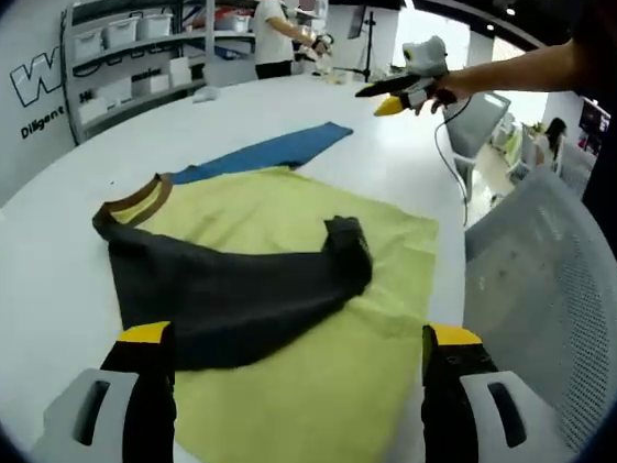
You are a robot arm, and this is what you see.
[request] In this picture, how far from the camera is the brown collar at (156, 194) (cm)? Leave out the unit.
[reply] 29.6
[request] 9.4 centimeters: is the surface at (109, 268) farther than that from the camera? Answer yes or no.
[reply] Yes
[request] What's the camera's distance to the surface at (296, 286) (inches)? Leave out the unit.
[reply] 8.3
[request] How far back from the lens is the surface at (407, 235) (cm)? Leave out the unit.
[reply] 27.6
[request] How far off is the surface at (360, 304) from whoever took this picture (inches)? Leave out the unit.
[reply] 8.0
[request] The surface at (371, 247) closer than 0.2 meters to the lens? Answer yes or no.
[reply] No
